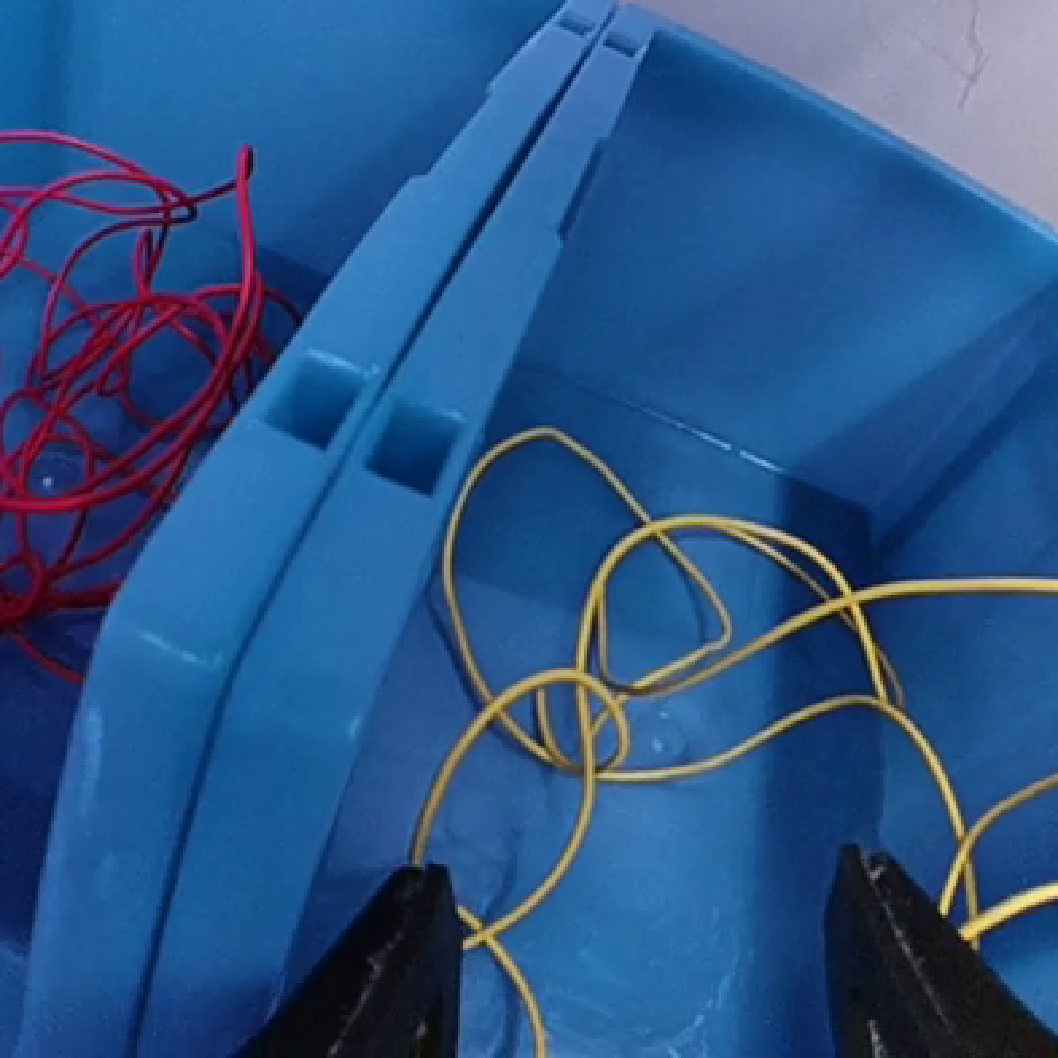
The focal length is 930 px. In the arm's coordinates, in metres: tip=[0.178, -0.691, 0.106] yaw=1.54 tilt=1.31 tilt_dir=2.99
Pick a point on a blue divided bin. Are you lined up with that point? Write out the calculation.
Blue divided bin: at (798, 329)
Going straight down, the gripper lands at: (470, 1028)
Error right in the image ≈ 0.060 m
Error up in the image ≈ 0.173 m
Image right, in the arm's axes = (cos(yaw), sin(yaw)) = (cos(1.54), sin(1.54)) = (0.031, 1.000)
Image up, in the arm's axes = (-sin(yaw), cos(yaw)) = (-1.000, 0.031)
Move = error right × image right + error up × image up = 0.060 × (0.031, 1.000) + 0.173 × (-1.000, 0.031) = (-0.171, 0.065) m
Goal = tip + move = (0.178, -0.691) + (-0.171, 0.065) = (0.007, -0.626) m
Distance to move = √((-0.171)² + 0.065²) = 0.183 m
Lined up (within 0.02 m)? 0.183 ≥ 0.02, so no
